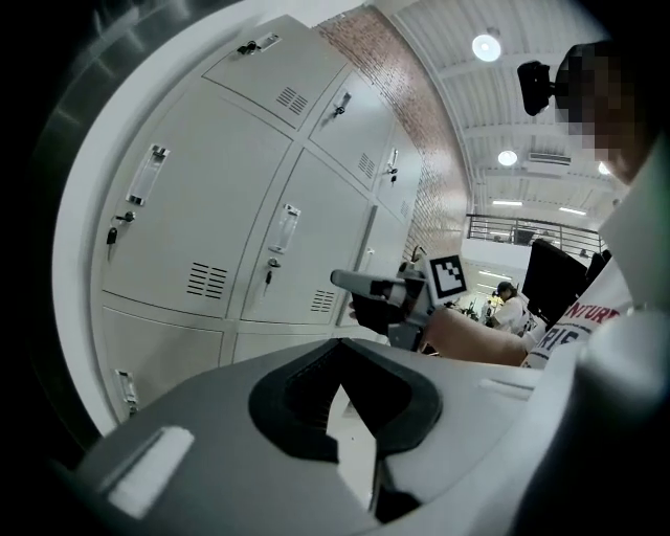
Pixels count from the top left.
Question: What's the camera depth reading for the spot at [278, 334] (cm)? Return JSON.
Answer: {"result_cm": 37.1}

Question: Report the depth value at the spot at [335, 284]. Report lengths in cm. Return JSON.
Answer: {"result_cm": 22.5}

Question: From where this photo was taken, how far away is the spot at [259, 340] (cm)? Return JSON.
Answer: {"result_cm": 33.8}

